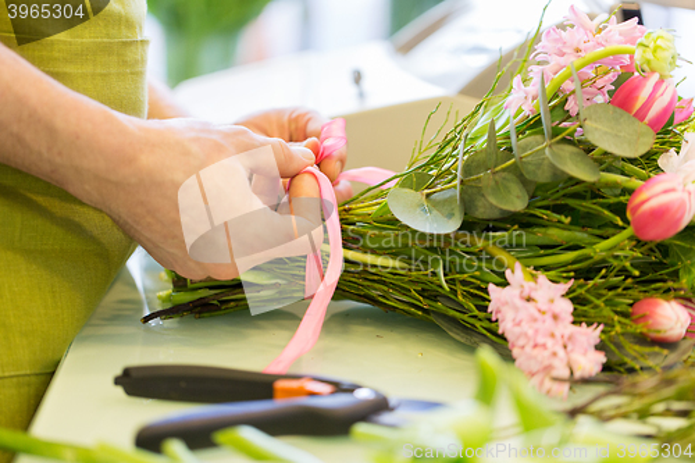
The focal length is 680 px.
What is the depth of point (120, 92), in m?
0.522
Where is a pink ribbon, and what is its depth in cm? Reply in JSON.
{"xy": [335, 249], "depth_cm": 48.5}
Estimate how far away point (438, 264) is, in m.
0.483
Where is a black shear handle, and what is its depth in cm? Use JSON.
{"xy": [266, 419], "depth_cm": 36.8}
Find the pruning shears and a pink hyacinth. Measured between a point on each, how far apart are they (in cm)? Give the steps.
Pruning shears: at (257, 402), depth ≈ 37.7 cm
Pink hyacinth: at (573, 50), depth ≈ 44.5 cm
Difference across the image ≈ 29.1 cm
Depth difference = 44.5 - 37.7 = 6.8 cm
Straight-line distance = √(difference across the image² + depth difference²) = √(29.1² + 6.8²) = 29.9 cm
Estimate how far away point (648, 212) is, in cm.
39.8
